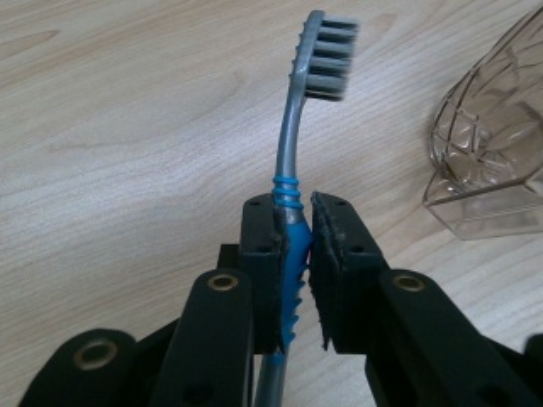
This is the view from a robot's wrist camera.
(1) When you look at this photo, can you tell me which of the two, the mug seen at [530, 144] or point [95, 216], is positioned farther away from the camera that took it?
Solution: Point [95, 216]
(2) When you look at this photo, can you tell me which of the two, point [63, 331] or point [131, 105], is positioned farther away from the camera that took it?
Solution: Point [131, 105]
(3) When you look at this photo, can you tell me which of the two, point [482, 173] or point [33, 183], is positioned farther away from the camera that took it?
Solution: Point [33, 183]
